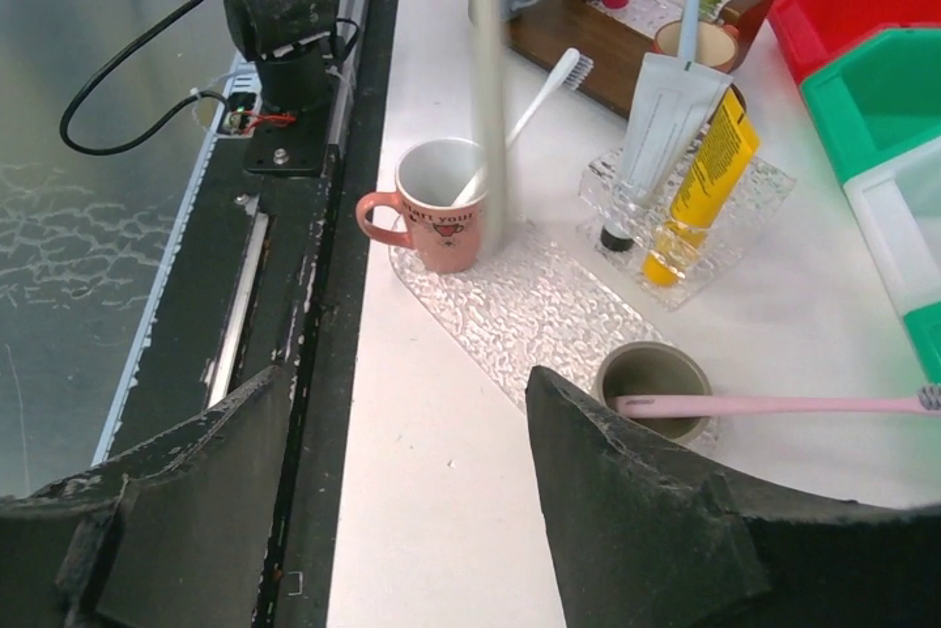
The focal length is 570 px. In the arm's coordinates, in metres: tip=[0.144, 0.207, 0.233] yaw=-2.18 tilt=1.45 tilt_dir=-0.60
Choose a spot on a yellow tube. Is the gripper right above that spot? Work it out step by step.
Yellow tube: at (731, 143)
Where the gripper would land: (438, 539)
Offset right in the picture ~ 0.173 m
Offset up in the picture ~ 0.183 m
Picture right, in the arm's axes = (cos(yaw), sin(yaw)) = (cos(-2.18), sin(-2.18)) = (-0.572, -0.820)
Picture up, in the arm's axes = (-sin(yaw), cos(yaw)) = (0.820, -0.572)
Move = offset right * picture right + offset up * picture up = 0.173 * (-0.572, -0.820) + 0.183 * (0.820, -0.572) = (0.051, -0.247) m
New position = tip + move = (0.144, 0.207) + (0.051, -0.247) = (0.195, -0.040) m
Distance to move = sqrt(0.051**2 + (-0.247)**2) = 0.252 m
Lined up (within 0.02 m)? 0.252 >= 0.02, so no
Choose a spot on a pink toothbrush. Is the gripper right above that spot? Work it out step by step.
Pink toothbrush: at (939, 399)
Where the gripper would land: (438, 539)
Offset right in the picture ~ 0.217 m
Offset up in the picture ~ 0.030 m
Picture right, in the arm's axes = (cos(yaw), sin(yaw)) = (cos(-2.18), sin(-2.18)) = (-0.572, -0.820)
Picture up, in the arm's axes = (-sin(yaw), cos(yaw)) = (0.820, -0.572)
Move = offset right * picture right + offset up * picture up = 0.217 * (-0.572, -0.820) + 0.030 * (0.820, -0.572) = (-0.100, -0.195) m
New position = tip + move = (0.144, 0.207) + (-0.100, -0.195) = (0.044, 0.012) m
Distance to move = sqrt((-0.100)**2 + (-0.195)**2) = 0.219 m
Lined up (within 0.02 m)? 0.219 >= 0.02, so no
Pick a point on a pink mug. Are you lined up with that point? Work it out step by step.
Pink mug: at (439, 164)
Where the gripper would land: (438, 539)
Offset right in the picture ~ 0.009 m
Offset up in the picture ~ 0.235 m
Picture right, in the arm's axes = (cos(yaw), sin(yaw)) = (cos(-2.18), sin(-2.18)) = (-0.572, -0.820)
Picture up, in the arm's axes = (-sin(yaw), cos(yaw)) = (0.820, -0.572)
Move = offset right * picture right + offset up * picture up = 0.009 * (-0.572, -0.820) + 0.235 * (0.820, -0.572) = (0.188, -0.142) m
New position = tip + move = (0.144, 0.207) + (0.188, -0.142) = (0.332, 0.065) m
Distance to move = sqrt(0.188**2 + (-0.142)**2) = 0.236 m
Lined up (within 0.02 m)? 0.236 >= 0.02, so no
